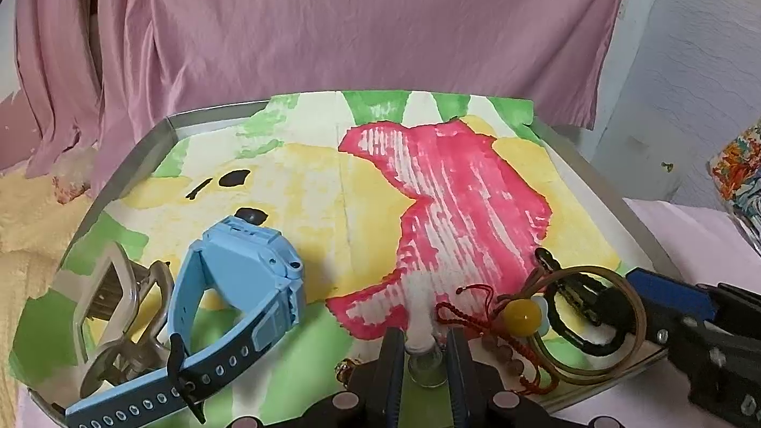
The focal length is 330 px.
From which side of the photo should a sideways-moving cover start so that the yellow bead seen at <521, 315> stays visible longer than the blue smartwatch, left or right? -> Left.
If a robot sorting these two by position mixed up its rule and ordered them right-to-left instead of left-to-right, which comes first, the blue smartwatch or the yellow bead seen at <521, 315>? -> The yellow bead.
